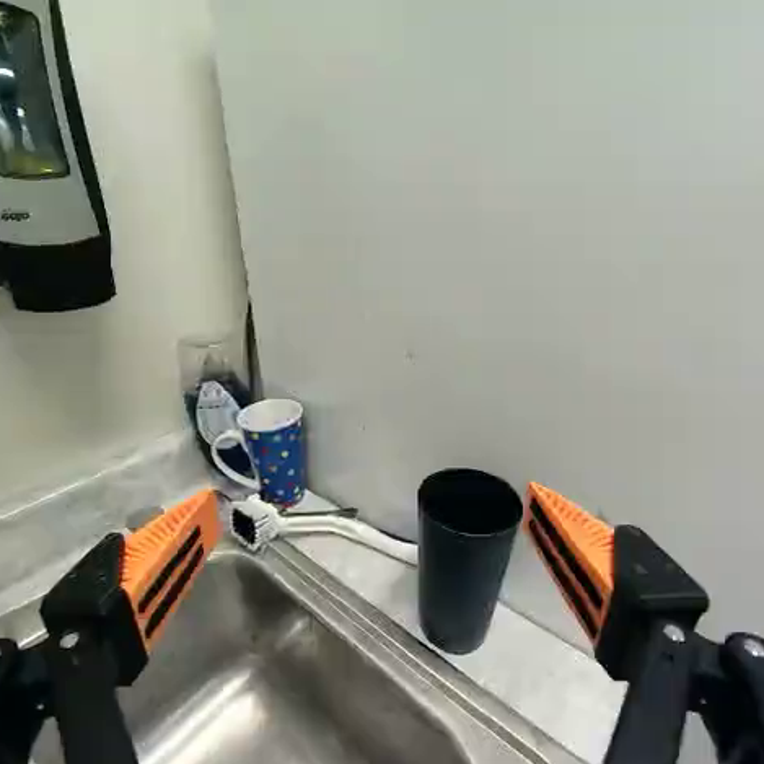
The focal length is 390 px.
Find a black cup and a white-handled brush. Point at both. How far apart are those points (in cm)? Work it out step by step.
Black cup: pixel (463, 562), depth ≈ 32.0 cm
White-handled brush: pixel (352, 525), depth ≈ 51.4 cm
Gap in the image plane ≈ 10.3 cm
Depth gap = 51.4 - 32.0 = 19.4 cm
Distance = sqrt(gap in the image plane^2 + depth gap^2) = sqrt(10.3^2 + 19.4^2) = 22.0 cm
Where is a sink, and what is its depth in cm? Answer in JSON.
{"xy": [274, 683], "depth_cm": 52.7}
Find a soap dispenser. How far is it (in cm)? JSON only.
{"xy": [26, 147], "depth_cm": 31.7}
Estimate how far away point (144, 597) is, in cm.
12.3
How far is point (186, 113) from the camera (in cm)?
47.5
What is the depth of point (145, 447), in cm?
56.1
